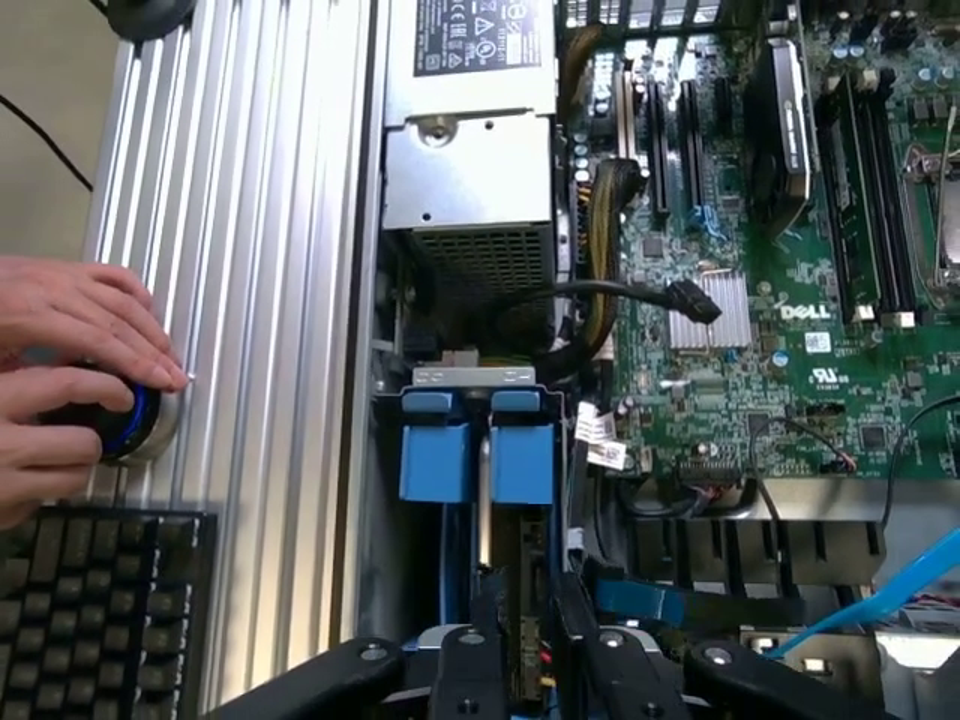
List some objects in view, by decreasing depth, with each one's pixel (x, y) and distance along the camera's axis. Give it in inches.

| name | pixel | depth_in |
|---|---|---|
| black round object | [120, 434] | 14.6 |
| black keyboard | [104, 611] | 13.3 |
| silver heatsink | [729, 293] | 13.2 |
| green motherboard | [795, 351] | 13.1 |
| black power connector cable | [684, 297] | 10.8 |

